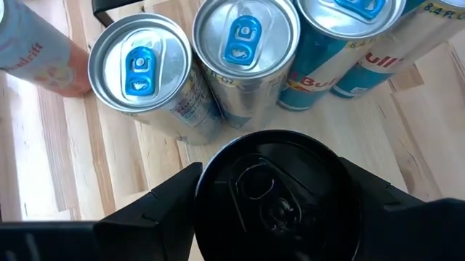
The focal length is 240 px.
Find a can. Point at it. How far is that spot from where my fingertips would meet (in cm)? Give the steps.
Where the fingertips would meet: at (255, 173), depth ≈ 11.0 cm
Can: at (245, 31), depth ≈ 11.2 cm
Forward = object depth − fingertip depth = 11.2 − 11.0 = 0.2 cm
Right of the fingertips ≈ -0.4 cm
Down from the fingertips ≈ -6.7 cm
Total distance = √(forward² + right² + down²) = √(0.2² + (-0.4)² + (-6.7)²) = 6.7 cm
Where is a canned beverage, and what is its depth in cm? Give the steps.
Pixel: (42, 58)
Opposite edges: (29, 81), (52, 26)
Apparent size = √((52 − 29)² + (81 − 26)²) = 60 px
True size ≈ 6.1 cm
Distance = focal length × true size / apparent size = 240 × 6.1 / 60 = 24.4 cm
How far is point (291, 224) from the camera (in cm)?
7.6
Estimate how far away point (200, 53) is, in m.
0.110
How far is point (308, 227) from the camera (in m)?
0.076
